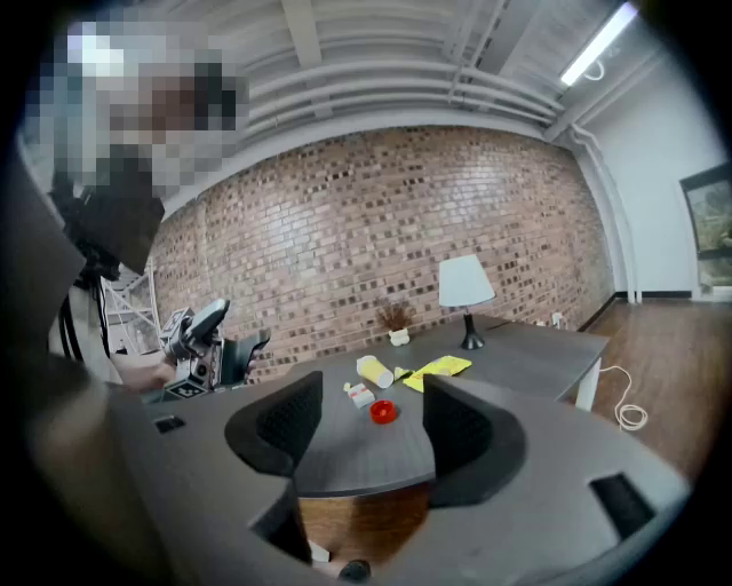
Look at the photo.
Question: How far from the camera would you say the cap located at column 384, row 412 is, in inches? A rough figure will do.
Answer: around 15 inches

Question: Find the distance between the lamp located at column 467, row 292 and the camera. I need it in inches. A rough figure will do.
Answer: around 22 inches

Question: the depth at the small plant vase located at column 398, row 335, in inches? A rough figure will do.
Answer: around 35 inches

